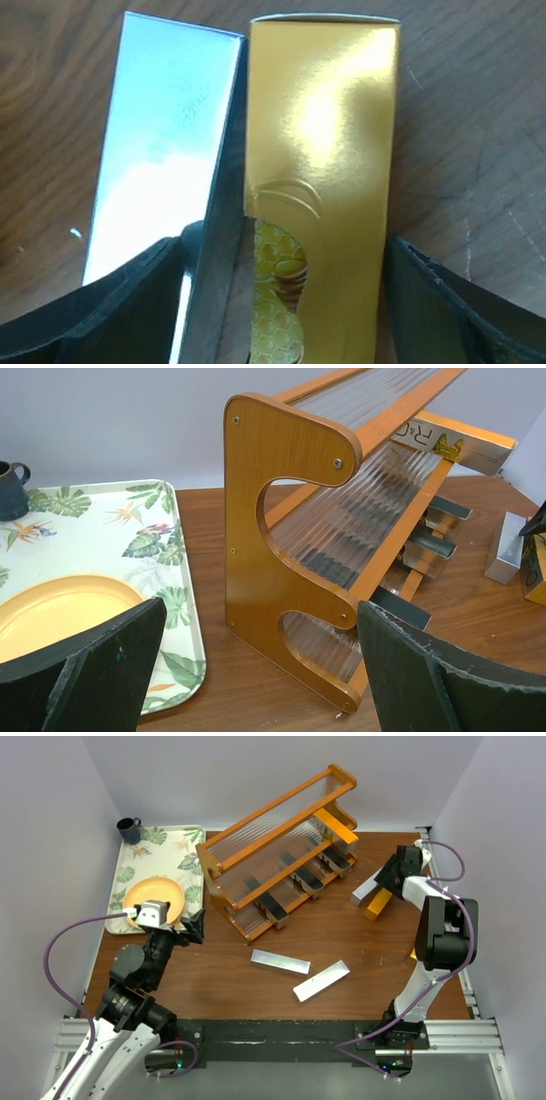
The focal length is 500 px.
Q1. How far forward along the gripper's axis does the gold toothpaste at [322, 154] sit relative to the gripper's fingertips (cm)?
A1. 1 centimeter

Q2. left or right of the jaws: the gold toothpaste at [322, 154]
[A] left [B] right
A2. B

